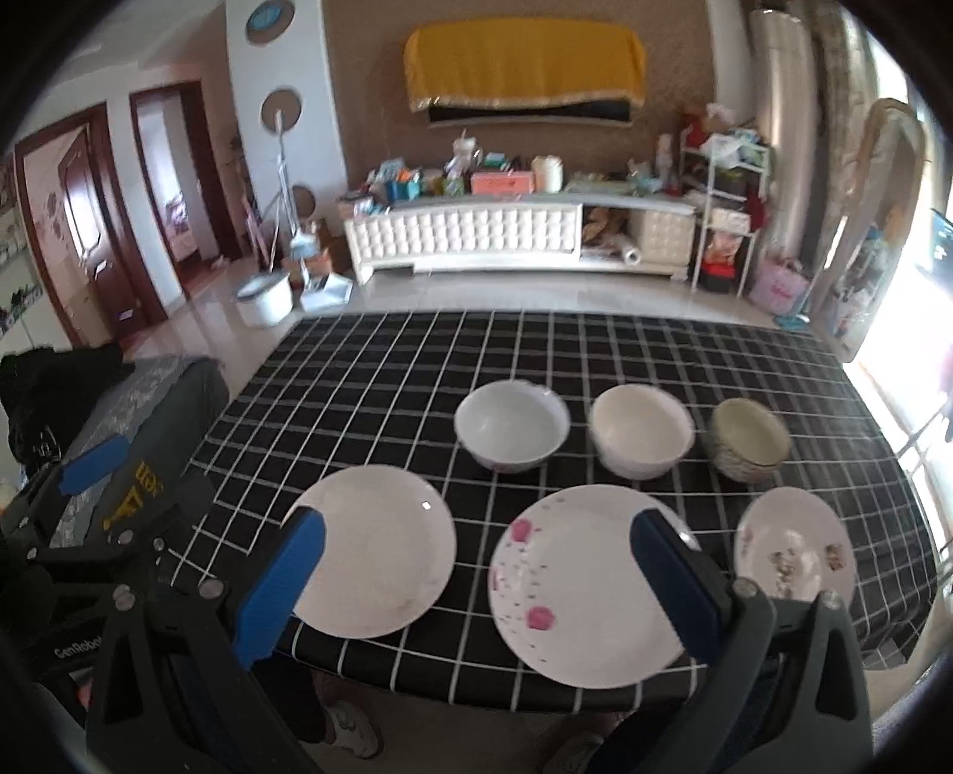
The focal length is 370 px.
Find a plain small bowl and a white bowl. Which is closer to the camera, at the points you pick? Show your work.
Plain small bowl: pixel (746, 442), depth: about 33.3 cm
White bowl: pixel (511, 425), depth: about 40.3 cm
Comparison: 33.3 < 40.3
Closer to the camera: plain small bowl
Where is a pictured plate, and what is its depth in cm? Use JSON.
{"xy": [573, 605], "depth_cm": 26.9}
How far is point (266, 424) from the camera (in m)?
0.472
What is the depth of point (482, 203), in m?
1.462
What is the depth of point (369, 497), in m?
0.351
